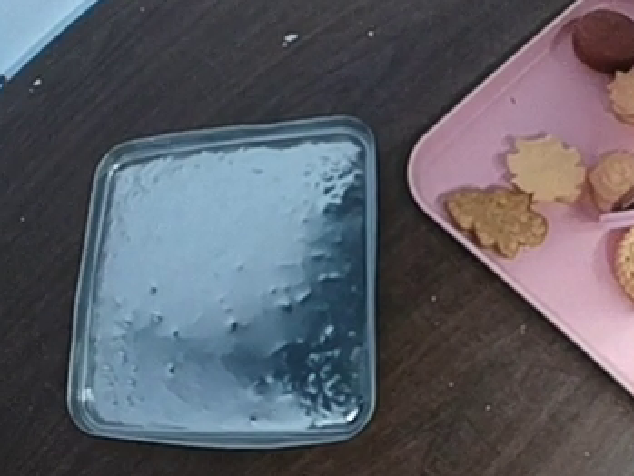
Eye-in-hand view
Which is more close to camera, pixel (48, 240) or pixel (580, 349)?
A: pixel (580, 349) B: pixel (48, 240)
A
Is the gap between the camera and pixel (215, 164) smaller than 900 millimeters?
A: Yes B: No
A
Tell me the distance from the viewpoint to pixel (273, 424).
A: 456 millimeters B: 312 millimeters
B
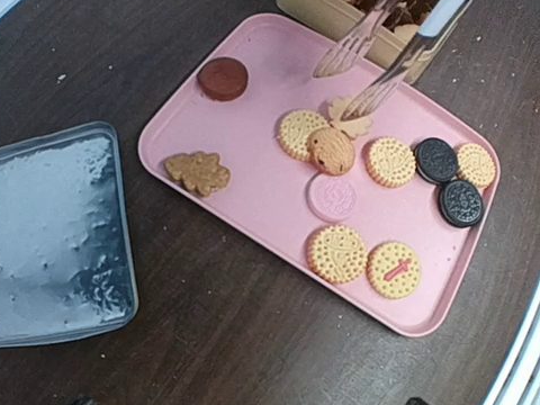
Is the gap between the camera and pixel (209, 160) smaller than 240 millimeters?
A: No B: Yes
A
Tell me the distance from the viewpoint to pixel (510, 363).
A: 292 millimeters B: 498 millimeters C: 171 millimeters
A
